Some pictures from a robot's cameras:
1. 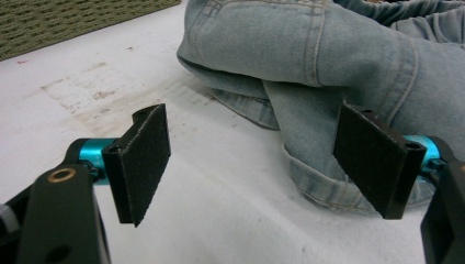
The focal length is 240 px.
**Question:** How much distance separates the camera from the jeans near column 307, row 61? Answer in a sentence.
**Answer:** Its depth is about 14.7 centimeters.

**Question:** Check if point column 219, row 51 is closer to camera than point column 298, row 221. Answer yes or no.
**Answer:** No

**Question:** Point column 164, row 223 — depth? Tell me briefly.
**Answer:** 14.6 centimeters or so.

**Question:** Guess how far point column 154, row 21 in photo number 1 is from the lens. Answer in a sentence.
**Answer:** It's about 41.3 centimeters away.

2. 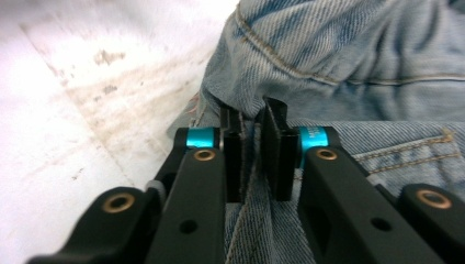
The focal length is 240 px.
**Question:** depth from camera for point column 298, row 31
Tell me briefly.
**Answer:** 10.6 centimeters from the camera.

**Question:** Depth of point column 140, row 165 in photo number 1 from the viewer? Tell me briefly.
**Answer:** Depth: 8.5 centimeters.

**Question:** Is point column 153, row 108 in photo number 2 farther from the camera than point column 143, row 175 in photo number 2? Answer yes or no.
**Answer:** Yes

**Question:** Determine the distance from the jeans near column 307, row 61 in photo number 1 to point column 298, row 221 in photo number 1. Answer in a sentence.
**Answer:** My estimate is 9.9 centimeters.

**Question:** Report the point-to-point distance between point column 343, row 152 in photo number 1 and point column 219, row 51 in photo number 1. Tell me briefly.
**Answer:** ~11.7 centimeters

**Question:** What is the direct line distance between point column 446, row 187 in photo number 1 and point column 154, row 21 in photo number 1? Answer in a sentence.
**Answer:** That's roughly 45.0 centimeters.

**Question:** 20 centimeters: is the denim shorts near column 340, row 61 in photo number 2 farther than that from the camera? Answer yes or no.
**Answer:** No

